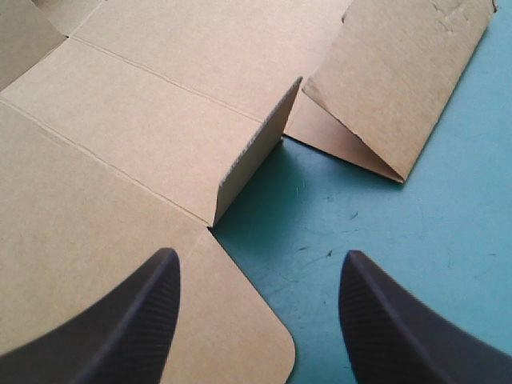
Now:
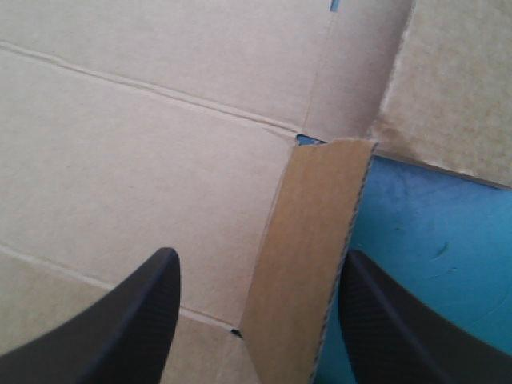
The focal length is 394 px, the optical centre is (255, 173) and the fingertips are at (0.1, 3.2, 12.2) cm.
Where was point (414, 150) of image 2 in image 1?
[326, 103]
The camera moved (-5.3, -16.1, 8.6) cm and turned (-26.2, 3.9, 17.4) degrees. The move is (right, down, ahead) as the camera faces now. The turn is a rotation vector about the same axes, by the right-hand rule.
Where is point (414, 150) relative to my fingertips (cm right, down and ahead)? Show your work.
Match in image 1: (326, 103)
Lens distortion: small
Without the rotation = (326, 103) rotated by (26.2, -3.9, -17.4) degrees = (251, -131)
Parallax in y = -131 - 150 = -281 px
Pixels from centre = -131 - 173 = -304 px
Depth = (focal length * move down - pixels from centre * move ahead) / parallax = (394 * (-16.1) - (-304) * 8.6) / (-281) = (-6343.4 - (-2614.4)) / (-281) = -3729 / (-281) = 13.3 cm
Right of the camera = (x - centre x) * depth / focal length = (414 - 255) * 13.3 / 394 = 5.4 cm
Down from the camera = (y - centre y) * depth / focal length = (150 - 173) * 13.3 / 394 = -0.8 cm
Offset = (right, down, depth) - fingertips = (5.4, -0.8, 13.3) - (0.1, 3.2, 12.2) = (5.3, -4.0, 1.1) cm
Would closing now pinch that exact spot? no
